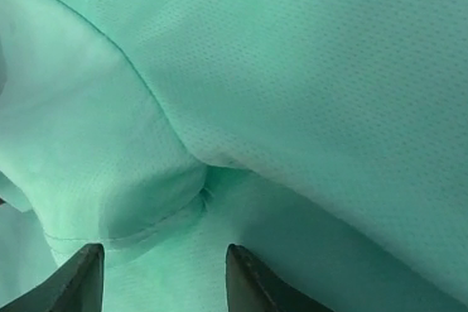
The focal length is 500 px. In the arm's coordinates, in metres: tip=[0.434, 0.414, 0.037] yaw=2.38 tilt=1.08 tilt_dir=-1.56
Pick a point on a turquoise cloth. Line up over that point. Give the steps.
Turquoise cloth: at (310, 73)
Going straight down, the gripper lands at: (211, 244)
Error right in the picture ≈ 0.044 m
Error up in the picture ≈ 0.053 m
Picture right, in the arm's axes = (cos(yaw), sin(yaw)) = (cos(2.38), sin(2.38)) = (-0.724, 0.690)
Picture up, in the arm's axes = (-sin(yaw), cos(yaw)) = (-0.690, -0.724)
Move = error right · picture right + error up · picture up = 0.044 · (-0.724, 0.690) + 0.053 · (-0.690, -0.724) = (-0.068, -0.008) m
Target = tip + move = (0.434, 0.414) + (-0.068, -0.008) = (0.366, 0.406) m
Distance to move = √((-0.068)² + (-0.008)²) = 0.068 m
Lined up to begin with (within 0.02 m)? 0.068 ≥ 0.02, so no
